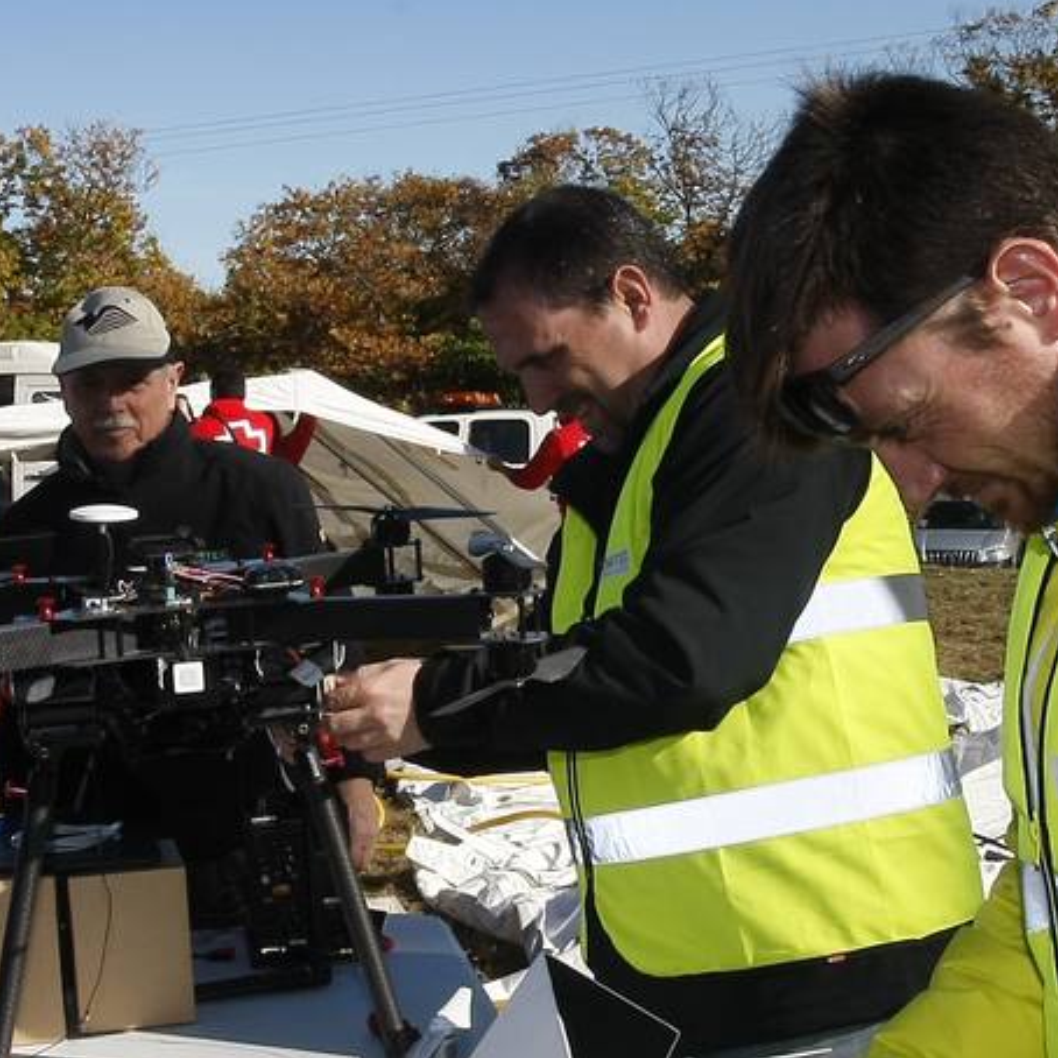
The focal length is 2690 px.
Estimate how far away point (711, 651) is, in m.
2.383
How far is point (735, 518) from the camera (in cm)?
240.6
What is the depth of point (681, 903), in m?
2.488
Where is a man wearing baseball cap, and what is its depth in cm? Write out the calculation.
Location: (168, 502)
Edges: (113, 287), (199, 891)
Apparent size = √((199 - 113)² + (891 - 287)²) = 610 px
True size ≈ 88.5 cm
Distance from the camera = focal length · true size / apparent size = 2690 · 88.5 / 610 = 390.3 cm
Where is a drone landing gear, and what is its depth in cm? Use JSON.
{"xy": [17, 958], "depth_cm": 246.5}
